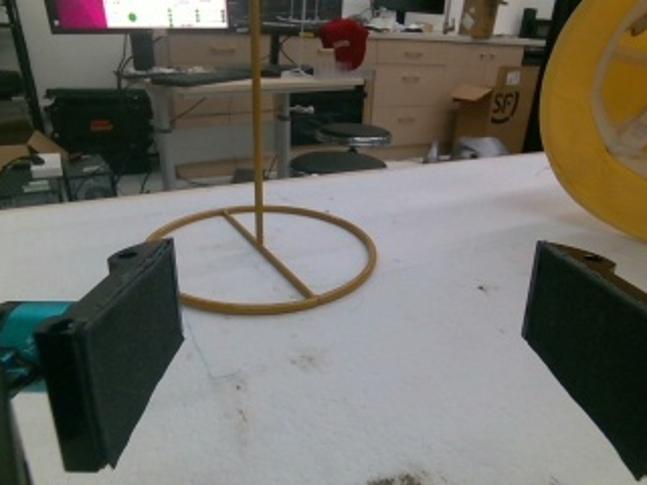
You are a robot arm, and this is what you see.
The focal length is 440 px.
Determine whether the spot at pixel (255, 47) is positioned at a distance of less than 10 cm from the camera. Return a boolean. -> False
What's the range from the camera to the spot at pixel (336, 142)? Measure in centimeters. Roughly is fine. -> Looks like 178 cm.
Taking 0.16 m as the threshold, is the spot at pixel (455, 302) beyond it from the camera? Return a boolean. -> True
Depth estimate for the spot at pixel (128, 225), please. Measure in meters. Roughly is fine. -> It's about 0.33 m away.
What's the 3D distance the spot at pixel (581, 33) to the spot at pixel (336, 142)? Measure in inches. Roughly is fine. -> About 59 in apart.
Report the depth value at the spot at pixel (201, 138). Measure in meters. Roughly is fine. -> About 1.85 m.
